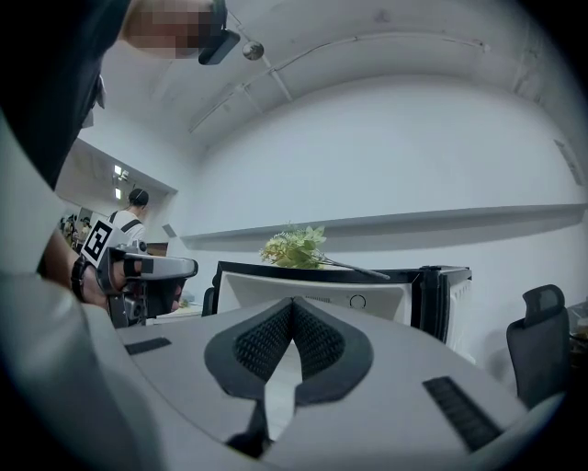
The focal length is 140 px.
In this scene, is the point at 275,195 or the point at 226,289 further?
the point at 275,195

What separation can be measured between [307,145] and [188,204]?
1886mm

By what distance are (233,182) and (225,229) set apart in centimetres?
49.8

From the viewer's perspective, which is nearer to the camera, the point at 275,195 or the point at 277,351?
the point at 277,351

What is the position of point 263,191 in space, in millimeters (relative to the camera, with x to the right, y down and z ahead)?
(-245, -314, 1052)

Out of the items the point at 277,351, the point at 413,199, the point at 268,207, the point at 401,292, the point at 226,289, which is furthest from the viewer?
the point at 268,207

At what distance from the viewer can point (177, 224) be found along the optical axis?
1626 mm

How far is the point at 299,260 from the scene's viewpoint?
31.9 cm

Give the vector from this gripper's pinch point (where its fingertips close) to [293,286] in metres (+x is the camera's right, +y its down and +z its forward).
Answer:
(0.005, 0.046, 0.137)

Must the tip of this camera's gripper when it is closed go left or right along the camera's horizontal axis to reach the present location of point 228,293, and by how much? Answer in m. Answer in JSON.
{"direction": "left", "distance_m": 0.153}

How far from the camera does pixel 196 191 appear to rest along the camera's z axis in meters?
1.74

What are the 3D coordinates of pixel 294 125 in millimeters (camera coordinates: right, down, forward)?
(-1, -1001, 1124)

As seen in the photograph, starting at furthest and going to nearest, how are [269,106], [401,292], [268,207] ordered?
[269,106] > [268,207] > [401,292]

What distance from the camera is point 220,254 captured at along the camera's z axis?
125.3 cm

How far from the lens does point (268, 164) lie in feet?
3.67

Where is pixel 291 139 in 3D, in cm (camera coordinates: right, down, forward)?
(-2.5, -80.4, 108.0)

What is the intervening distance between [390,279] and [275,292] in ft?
0.69

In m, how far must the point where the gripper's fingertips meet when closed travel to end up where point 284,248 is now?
0.24

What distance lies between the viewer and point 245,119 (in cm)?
158.9

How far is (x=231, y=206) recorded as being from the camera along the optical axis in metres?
1.20

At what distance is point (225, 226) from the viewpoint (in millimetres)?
1161

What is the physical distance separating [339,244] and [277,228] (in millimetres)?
411

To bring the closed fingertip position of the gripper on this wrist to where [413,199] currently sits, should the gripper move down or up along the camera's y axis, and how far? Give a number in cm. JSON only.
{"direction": "up", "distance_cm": 22.0}

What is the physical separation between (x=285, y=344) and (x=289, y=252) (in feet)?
0.80

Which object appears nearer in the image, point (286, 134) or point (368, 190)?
point (368, 190)

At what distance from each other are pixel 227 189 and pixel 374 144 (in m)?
1.34

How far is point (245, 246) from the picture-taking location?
3.684 ft
